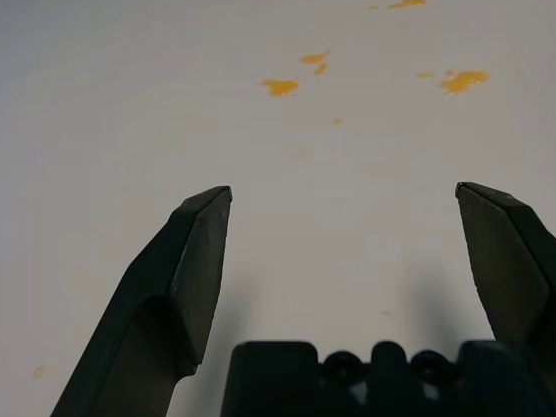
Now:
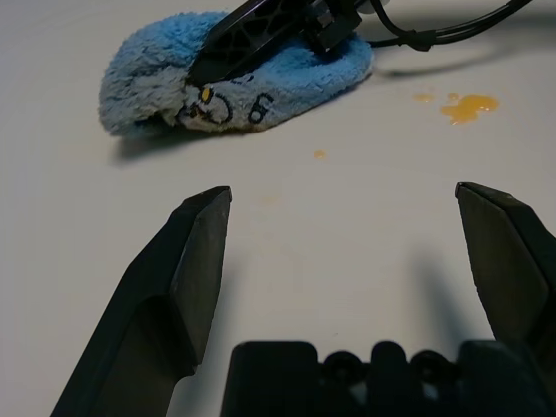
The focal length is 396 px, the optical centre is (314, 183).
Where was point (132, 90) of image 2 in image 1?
moved
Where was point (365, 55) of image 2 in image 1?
moved
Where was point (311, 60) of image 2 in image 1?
moved
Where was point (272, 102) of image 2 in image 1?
moved
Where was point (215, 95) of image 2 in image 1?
moved
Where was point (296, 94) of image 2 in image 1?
moved
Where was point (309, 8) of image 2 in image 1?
moved
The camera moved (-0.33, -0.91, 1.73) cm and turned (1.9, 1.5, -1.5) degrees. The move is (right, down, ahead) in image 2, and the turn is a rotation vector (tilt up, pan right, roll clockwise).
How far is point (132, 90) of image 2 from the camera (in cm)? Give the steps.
In image 1: it moved, so can't triangulate
Depth ≈ 23.2 cm
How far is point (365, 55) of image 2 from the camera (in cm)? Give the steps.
In image 1: it moved, so can't triangulate
Depth ≈ 28.8 cm
